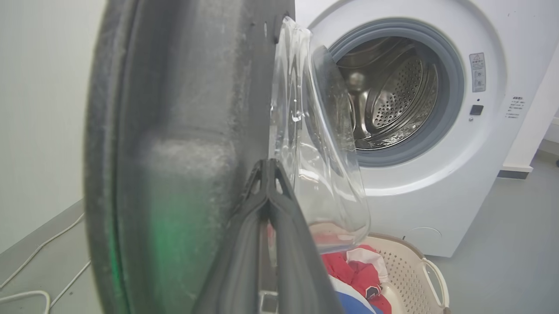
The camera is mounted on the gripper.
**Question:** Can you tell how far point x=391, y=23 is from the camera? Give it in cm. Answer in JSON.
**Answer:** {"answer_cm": 42.4}

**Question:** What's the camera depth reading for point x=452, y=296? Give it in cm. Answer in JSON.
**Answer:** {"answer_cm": 55.5}

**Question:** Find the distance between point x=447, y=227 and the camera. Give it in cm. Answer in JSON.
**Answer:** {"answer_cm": 58.4}

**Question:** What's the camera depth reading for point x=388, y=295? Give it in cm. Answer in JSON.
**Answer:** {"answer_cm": 55.6}

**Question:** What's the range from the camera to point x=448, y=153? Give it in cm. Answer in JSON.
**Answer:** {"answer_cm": 51.0}

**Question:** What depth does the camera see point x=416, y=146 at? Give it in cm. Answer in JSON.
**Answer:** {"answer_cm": 52.1}

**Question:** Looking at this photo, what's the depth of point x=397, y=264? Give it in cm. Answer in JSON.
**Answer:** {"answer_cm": 55.5}

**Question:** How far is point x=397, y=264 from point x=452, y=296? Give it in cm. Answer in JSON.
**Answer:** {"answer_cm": 18.9}

